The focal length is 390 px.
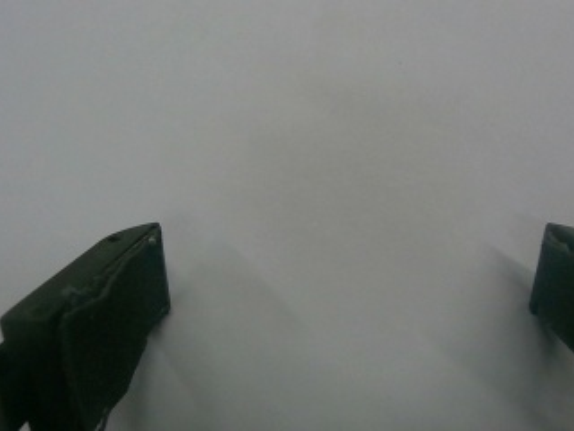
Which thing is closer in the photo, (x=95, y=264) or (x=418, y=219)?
(x=95, y=264)

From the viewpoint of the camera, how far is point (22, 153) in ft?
0.447

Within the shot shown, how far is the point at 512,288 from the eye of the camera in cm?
11.0

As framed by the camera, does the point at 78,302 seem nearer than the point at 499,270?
Yes

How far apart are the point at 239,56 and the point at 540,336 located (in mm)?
134

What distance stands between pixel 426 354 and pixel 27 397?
0.296ft

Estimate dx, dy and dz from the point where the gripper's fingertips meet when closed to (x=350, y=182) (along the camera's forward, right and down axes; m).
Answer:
(0.013, 0.004, -0.017)

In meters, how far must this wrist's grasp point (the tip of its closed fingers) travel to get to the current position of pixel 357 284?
0.015

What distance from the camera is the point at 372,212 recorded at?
0.396 ft

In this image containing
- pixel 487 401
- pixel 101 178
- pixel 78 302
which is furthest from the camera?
pixel 101 178

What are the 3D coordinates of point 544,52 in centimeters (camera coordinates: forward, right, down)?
(13.2, 9.2, -5.8)

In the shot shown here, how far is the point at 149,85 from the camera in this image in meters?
0.142

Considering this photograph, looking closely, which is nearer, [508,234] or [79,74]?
[508,234]

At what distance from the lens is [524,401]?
0.327 feet

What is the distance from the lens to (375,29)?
14.2cm

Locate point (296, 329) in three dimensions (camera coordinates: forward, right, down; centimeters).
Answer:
(11.0, 0.3, 3.2)

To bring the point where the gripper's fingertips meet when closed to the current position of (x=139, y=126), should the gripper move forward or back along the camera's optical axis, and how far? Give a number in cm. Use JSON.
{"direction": "forward", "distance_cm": 2.5}

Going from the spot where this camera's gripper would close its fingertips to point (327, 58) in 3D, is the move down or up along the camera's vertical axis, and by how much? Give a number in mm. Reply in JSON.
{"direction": "up", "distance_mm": 63}

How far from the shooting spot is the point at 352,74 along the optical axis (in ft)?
0.450

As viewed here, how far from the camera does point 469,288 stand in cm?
11.1

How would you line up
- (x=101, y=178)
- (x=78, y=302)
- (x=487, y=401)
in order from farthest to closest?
(x=101, y=178), (x=487, y=401), (x=78, y=302)

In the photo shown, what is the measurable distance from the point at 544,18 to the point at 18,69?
196 mm

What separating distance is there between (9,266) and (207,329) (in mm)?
63

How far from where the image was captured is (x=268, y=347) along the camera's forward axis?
0.357 ft

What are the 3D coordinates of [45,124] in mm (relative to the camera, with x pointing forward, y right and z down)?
(140, -83, -31)

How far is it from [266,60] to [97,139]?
6.4 centimetres
